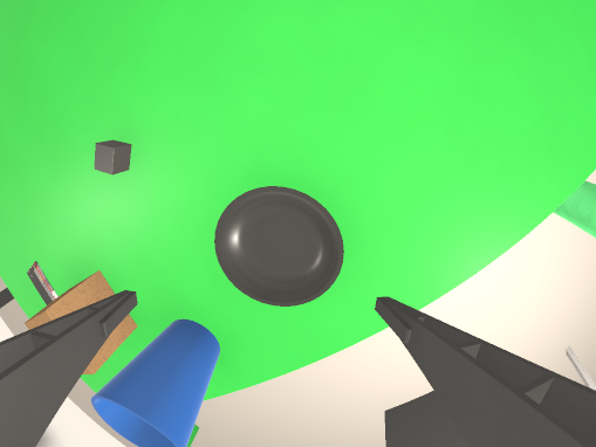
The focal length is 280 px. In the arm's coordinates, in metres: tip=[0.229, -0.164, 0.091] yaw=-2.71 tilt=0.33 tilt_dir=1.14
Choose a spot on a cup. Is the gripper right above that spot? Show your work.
Cup: at (162, 390)
Going straight down, the gripper lands at: (286, 237)
Gap right in the picture ~ -0.061 m
Gap up in the picture ~ -0.087 m
Picture right, in the arm's axes = (cos(yaw), sin(yaw)) = (cos(-2.71), sin(-2.71)) = (-0.908, -0.418)
Picture up, in the arm's axes = (-sin(yaw), cos(yaw)) = (0.418, -0.908)
Move = gap right * picture right + gap up * picture up = -0.061 * (-0.908, -0.418) + (-0.087) * (0.418, -0.908) = (0.019, 0.104) m
Target = tip + move = (0.229, -0.164) + (0.019, 0.104) = (0.248, -0.060) m
Distance to move = sqrt(0.019**2 + 0.104**2) = 0.106 m
Lined up (within 0.02 m)? 0.106 >= 0.02, so no
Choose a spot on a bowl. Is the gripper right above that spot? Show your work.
Bowl: at (279, 246)
Going straight down, the gripper lands at: (286, 237)
Gap right in the picture ~ -0.004 m
Gap up in the picture ~ -0.007 m
Picture right, in the arm's axes = (cos(yaw), sin(yaw)) = (cos(-2.71), sin(-2.71)) = (-0.908, -0.418)
Picture up, in the arm's axes = (-sin(yaw), cos(yaw)) = (0.418, -0.908)
Move = gap right * picture right + gap up * picture up = -0.004 * (-0.908, -0.418) + (-0.007) * (0.418, -0.908) = (0.001, 0.008) m
Target = tip + move = (0.229, -0.164) + (0.001, 0.008) = (0.230, -0.156) m
Distance to move = sqrt(0.001**2 + 0.008**2) = 0.008 m
Lined up (within 0.02 m)? 0.008 < 0.02, so yes
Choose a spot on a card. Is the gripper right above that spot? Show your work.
Card: at (41, 283)
Going straight down, the gripper lands at: (286, 237)
Gap right in the picture ~ -0.317 m
Gap up in the picture ~ -0.114 m
Picture right, in the arm's axes = (cos(yaw), sin(yaw)) = (cos(-2.71), sin(-2.71)) = (-0.908, -0.418)
Picture up, in the arm's axes = (-sin(yaw), cos(yaw)) = (0.418, -0.908)
Move = gap right * picture right + gap up * picture up = -0.317 * (-0.908, -0.418) + (-0.114) * (0.418, -0.908) = (0.240, 0.236) m
Target = tip + move = (0.229, -0.164) + (0.240, 0.236) = (0.469, 0.072) m
Distance to move = sqrt(0.240**2 + 0.236**2) = 0.337 m
Lined up (within 0.02 m)? 0.337 >= 0.02, so no
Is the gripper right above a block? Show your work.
Block: at (112, 157)
Going straight down, the gripper lands at: (286, 237)
Gap right in the picture ~ -0.118 m
Gap up in the picture ~ 0.048 m
Picture right, in the arm's axes = (cos(yaw), sin(yaw)) = (cos(-2.71), sin(-2.71)) = (-0.908, -0.418)
Picture up, in the arm's axes = (-sin(yaw), cos(yaw)) = (0.418, -0.908)
Move = gap right * picture right + gap up * picture up = -0.118 * (-0.908, -0.418) + 0.048 * (0.418, -0.908) = (0.127, 0.006) m
Target = tip + move = (0.229, -0.164) + (0.127, 0.006) = (0.356, -0.158) m
Distance to move = sqrt(0.127**2 + 0.006**2) = 0.127 m
Lined up (within 0.02 m)? 0.127 >= 0.02, so no
